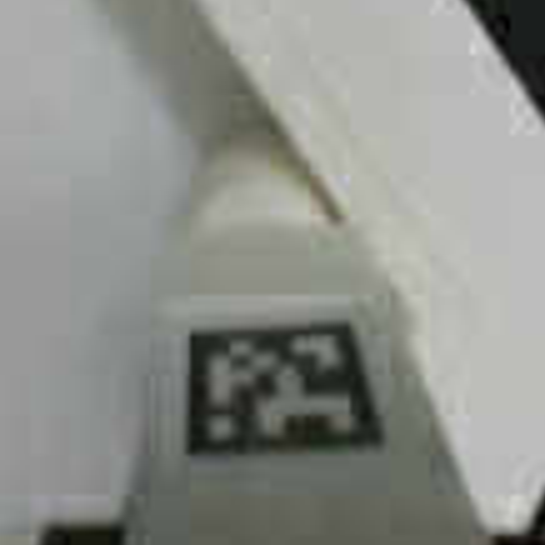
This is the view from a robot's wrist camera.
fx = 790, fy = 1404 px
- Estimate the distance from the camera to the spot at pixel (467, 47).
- Looks like 129 mm.
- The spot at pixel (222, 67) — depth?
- Around 154 mm.
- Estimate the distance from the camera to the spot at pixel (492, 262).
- Depth: 135 mm.
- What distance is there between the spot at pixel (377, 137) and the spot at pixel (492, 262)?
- I get 23 mm.
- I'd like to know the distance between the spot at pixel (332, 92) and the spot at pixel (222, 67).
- Around 32 mm.
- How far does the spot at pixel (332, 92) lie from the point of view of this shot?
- Around 129 mm.
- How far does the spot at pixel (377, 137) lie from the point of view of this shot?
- It's 131 mm away.
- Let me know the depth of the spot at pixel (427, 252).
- The camera is 134 mm from the spot at pixel (427, 252).
